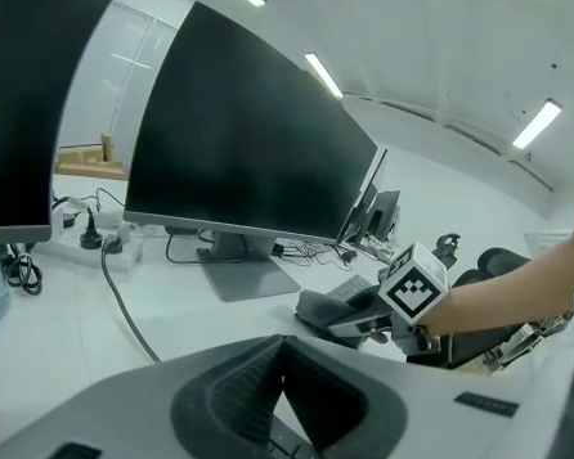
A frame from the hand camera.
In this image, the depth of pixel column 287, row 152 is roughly 0.352 metres.
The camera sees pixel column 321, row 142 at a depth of 0.389 metres.
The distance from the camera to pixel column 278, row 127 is 0.318 metres.
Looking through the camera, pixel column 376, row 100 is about 3.797 metres away.
